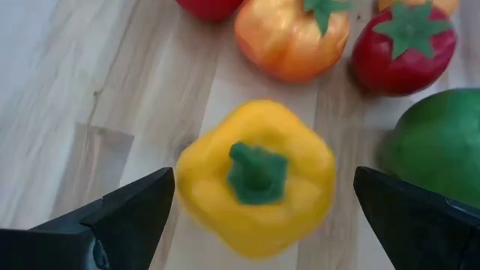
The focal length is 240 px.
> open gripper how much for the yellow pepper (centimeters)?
6.4
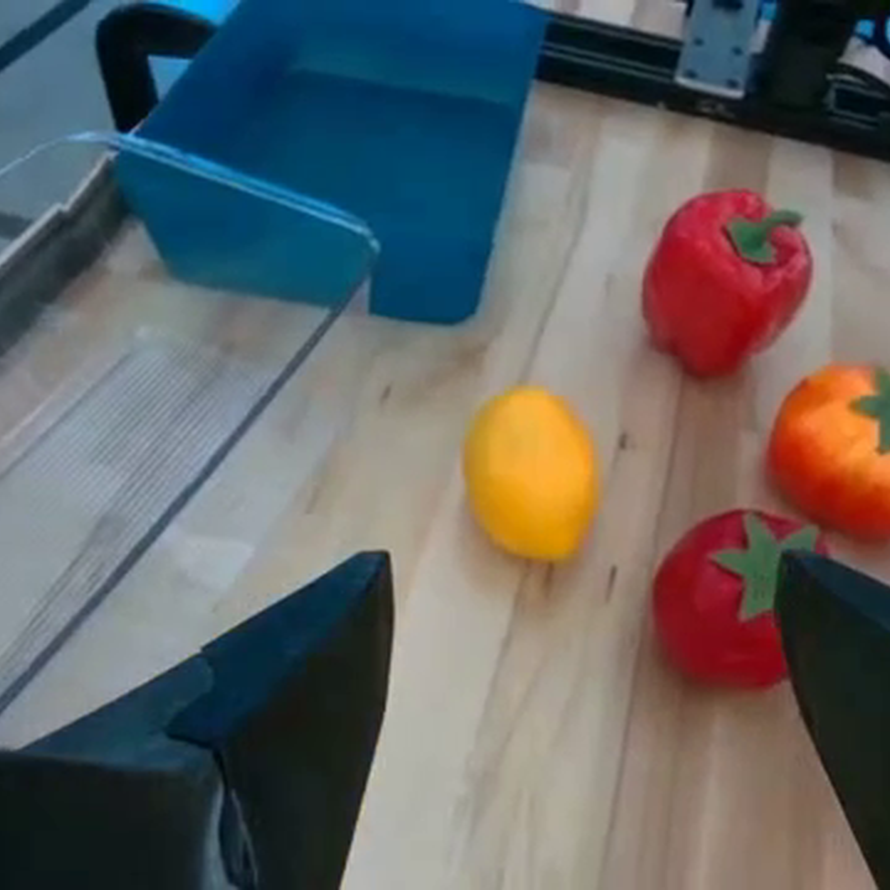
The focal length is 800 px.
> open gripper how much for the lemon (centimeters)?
5.3
